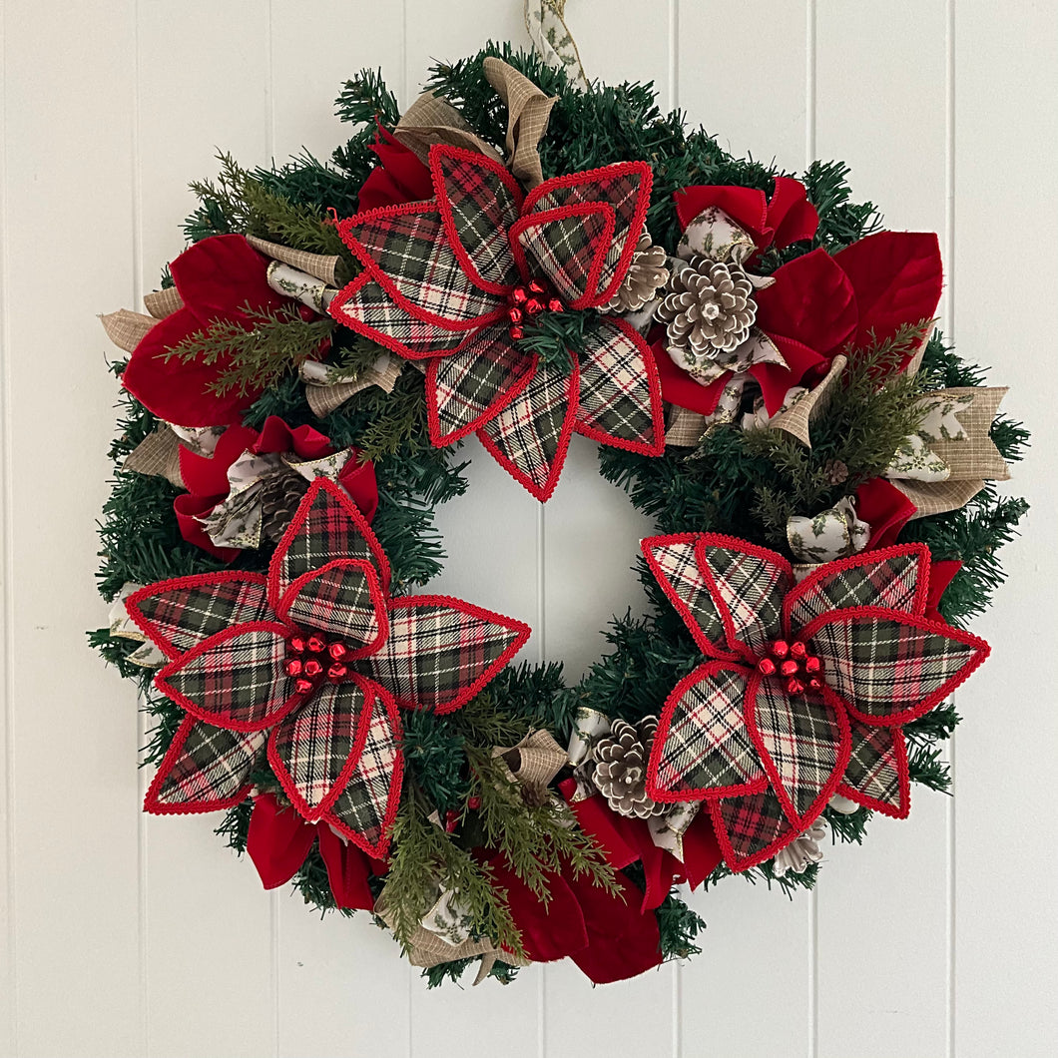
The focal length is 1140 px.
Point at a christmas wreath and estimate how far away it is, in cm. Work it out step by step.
Location: (521, 355)
Endpoints: (113, 489), (994, 548)
Size in the image = sqrt((994 - 113)^2 + (548 - 489)^2) = 883 px
Real size ≈ 58.0 cm
Distance from the camera = focal length * real size / size in the image = 1140 * 58.0 / 883 = 74.9 cm
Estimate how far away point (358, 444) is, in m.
0.770
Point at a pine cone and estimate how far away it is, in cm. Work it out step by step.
Location: (707, 309)
Endpoints: (692, 372), (718, 262)
Size in the image = sqrt((718 - 692)^2 + (372 - 262)^2) = 113 px
Real size ≈ 7.4 cm
Distance from the camera = focal length * real size / size in the image = 1140 * 7.4 / 113 = 74.7 cm
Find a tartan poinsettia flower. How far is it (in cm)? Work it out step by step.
Location: (310, 672)
Endpoints: (152, 783), (519, 621)
Size in the image = sqrt((519 - 152)^2 + (783 - 621)^2) = 401 px
Real size ≈ 25.9 cm
Distance from the camera = focal length * real size / size in the image = 1140 * 25.9 / 401 = 73.6 cm
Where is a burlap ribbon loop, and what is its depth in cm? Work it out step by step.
Location: (438, 128)
Endpoints: (401, 118), (501, 156)
Size in the image = sqrt((501 - 401)^2 + (156 - 118)^2) = 107 px
Real size ≈ 7.1 cm
Distance from the camera = focal length * real size / size in the image = 1140 * 7.1 / 107 = 75.6 cm
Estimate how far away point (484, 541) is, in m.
0.853
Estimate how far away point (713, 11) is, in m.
0.846
